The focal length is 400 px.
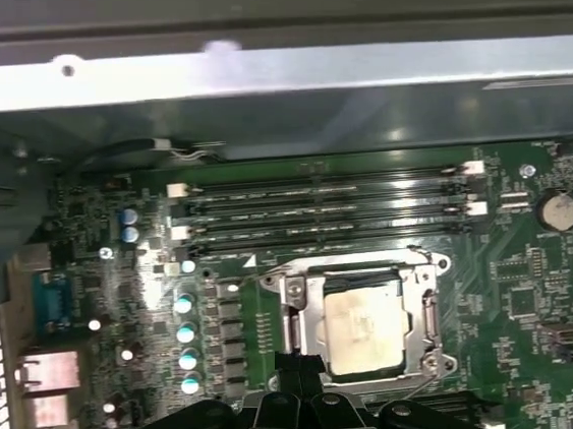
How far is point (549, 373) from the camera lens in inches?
9.03

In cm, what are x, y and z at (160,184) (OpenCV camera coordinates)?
(-6.6, -1.6, 20.8)

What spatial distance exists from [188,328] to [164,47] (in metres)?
0.167

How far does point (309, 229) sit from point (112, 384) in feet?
0.434

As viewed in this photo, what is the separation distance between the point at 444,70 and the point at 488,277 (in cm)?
19.0

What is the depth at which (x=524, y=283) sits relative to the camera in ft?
0.746

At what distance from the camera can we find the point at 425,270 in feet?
0.711

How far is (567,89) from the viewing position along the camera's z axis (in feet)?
0.410

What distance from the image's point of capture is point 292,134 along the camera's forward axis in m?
0.166

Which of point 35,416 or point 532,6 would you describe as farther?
point 35,416

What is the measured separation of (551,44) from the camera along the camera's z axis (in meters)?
0.067

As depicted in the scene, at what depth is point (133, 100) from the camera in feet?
0.201

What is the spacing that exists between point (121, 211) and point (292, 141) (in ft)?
0.305

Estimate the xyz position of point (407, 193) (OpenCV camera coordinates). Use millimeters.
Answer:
(65, -11, 218)

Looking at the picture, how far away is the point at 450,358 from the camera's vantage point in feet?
0.729

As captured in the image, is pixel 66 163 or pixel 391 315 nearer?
pixel 66 163

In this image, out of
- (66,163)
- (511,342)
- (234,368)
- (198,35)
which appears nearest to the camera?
(198,35)

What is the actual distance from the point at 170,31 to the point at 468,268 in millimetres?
210

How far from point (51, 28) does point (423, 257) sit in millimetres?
200

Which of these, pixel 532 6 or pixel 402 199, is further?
pixel 402 199

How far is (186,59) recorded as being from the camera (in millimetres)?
61

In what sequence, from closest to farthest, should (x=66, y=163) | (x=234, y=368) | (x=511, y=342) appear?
(x=66, y=163) < (x=234, y=368) < (x=511, y=342)

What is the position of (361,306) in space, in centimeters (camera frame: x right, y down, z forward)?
(3.9, 4.8, 21.0)
